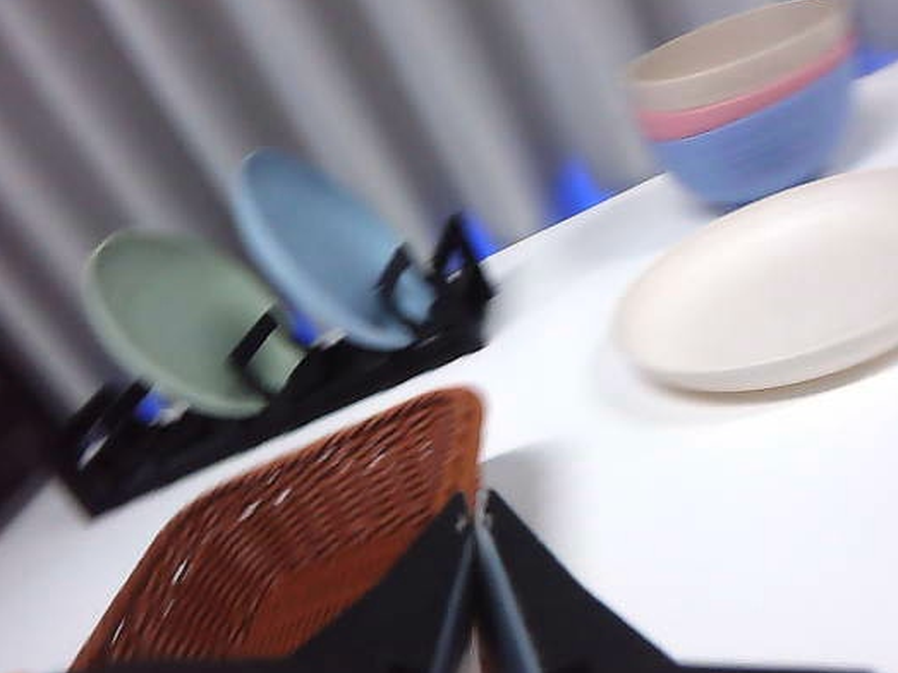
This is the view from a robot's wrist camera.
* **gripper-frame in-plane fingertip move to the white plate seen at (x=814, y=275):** right: 19 cm and down: 4 cm
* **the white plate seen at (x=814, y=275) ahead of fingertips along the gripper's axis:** 32 cm
